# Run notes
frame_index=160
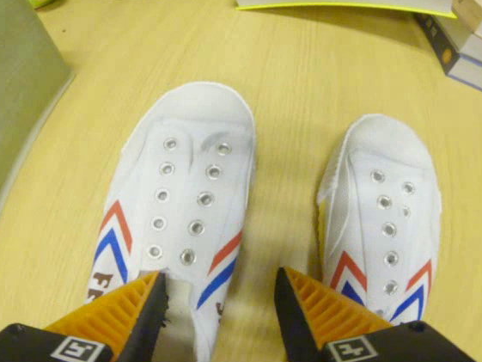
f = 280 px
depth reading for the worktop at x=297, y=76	247 mm
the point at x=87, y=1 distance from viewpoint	319 mm
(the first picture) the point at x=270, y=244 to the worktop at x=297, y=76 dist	180 mm
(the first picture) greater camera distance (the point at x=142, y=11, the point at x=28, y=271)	The point at x=142, y=11
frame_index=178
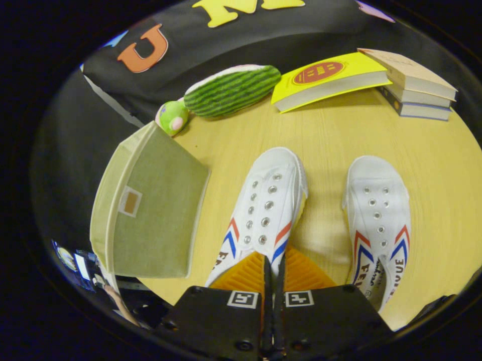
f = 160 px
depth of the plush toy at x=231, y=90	344 mm
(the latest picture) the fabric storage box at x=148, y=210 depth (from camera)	221 mm
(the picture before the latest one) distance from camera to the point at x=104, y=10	301 mm
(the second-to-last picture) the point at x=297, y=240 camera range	185 mm
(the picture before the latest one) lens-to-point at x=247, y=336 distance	158 mm
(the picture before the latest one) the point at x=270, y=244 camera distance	183 mm
